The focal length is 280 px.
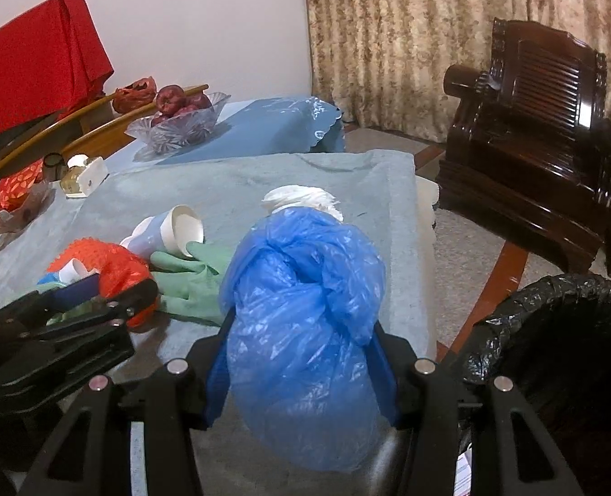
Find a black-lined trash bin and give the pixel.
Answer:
(550, 298)

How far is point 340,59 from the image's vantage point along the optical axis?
1.839 m

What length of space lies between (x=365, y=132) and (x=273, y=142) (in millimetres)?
1631

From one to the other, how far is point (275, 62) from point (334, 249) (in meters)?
2.266

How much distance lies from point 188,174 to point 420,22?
1.889 m

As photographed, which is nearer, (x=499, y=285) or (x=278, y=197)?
(x=278, y=197)

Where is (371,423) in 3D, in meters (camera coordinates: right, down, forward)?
(0.027, 0.071, 0.094)

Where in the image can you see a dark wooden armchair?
[541, 130]

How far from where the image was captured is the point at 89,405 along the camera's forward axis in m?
0.050

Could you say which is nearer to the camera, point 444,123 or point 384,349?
point 384,349

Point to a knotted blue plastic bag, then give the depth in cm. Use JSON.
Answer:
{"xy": [300, 293], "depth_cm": 11.0}

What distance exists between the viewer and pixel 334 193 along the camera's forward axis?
11.71 inches

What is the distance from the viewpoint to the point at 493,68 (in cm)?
97.5

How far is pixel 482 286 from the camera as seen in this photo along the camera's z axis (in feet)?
2.575

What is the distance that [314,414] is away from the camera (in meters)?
0.093

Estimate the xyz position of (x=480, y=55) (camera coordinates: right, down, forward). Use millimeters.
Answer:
(1077, -1172, 1128)

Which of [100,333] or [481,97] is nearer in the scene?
[100,333]

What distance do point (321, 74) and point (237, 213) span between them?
2.270m

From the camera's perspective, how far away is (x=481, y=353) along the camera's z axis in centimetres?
12.7

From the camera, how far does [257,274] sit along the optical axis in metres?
0.118
